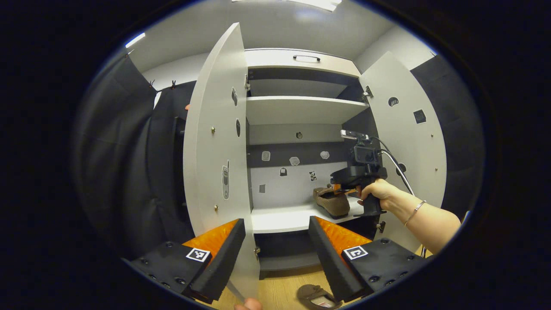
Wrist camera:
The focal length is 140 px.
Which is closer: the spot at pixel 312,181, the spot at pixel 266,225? spot at pixel 266,225
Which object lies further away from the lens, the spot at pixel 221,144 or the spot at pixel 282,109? spot at pixel 282,109
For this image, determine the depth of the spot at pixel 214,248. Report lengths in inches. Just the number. 3.0
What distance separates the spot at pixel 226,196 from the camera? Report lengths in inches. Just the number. 7.0
